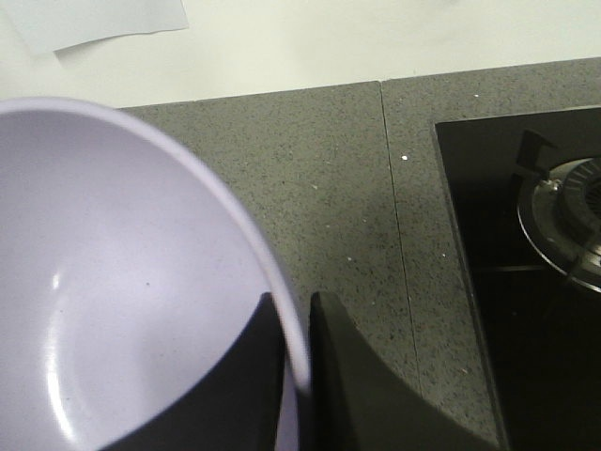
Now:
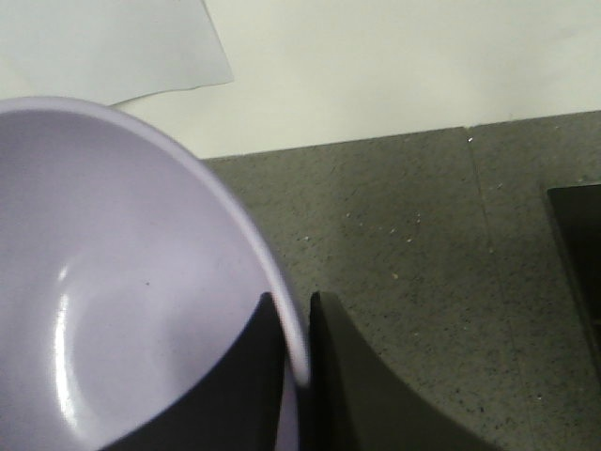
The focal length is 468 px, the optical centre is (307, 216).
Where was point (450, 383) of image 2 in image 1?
[349, 253]
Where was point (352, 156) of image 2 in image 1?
[287, 101]
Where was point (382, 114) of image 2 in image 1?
[313, 67]
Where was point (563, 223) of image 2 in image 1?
[443, 146]
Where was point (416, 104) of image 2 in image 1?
[340, 59]
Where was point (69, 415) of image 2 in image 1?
moved
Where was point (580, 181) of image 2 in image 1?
[460, 119]
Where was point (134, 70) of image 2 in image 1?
[101, 14]
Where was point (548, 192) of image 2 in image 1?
[436, 126]
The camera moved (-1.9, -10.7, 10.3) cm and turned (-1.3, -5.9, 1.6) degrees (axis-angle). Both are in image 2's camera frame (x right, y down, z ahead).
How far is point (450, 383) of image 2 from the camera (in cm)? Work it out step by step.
In image 1: (349, 253)
Lens distortion: small
Without the rotation = (349, 253) rotated by (1.3, 5.9, -1.6) degrees = (399, 241)
Parallax in y = 241 − 383 = -142 px
Pixels from centre = 241 − 216 = 25 px
Depth = (focal length × move down − pixels from centre × move ahead) / parallax = (468 × (-10.7) − 25 × 10.3) / (-142) = (-5007.6 − 257.5) / (-142) = -5265.1 / (-142) = 37.1 cm
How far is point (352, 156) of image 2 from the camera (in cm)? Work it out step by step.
In image 1: (287, 101)
Lens distortion: small
Without the rotation = (287, 101) rotated by (1.3, 5.9, -1.6) degrees = (332, 90)
Parallax in y = 90 − 156 = -66 px
Pixels from centre = 90 − 216 = -126 px
Depth = (focal length × move down − pixels from centre × move ahead) / parallax = (468 × (-10.7) − (-126) × 10.3) / (-66) = (-5007.6 − (-1297.8)) / (-66) = -3709.8 / (-66) = 56.2 cm
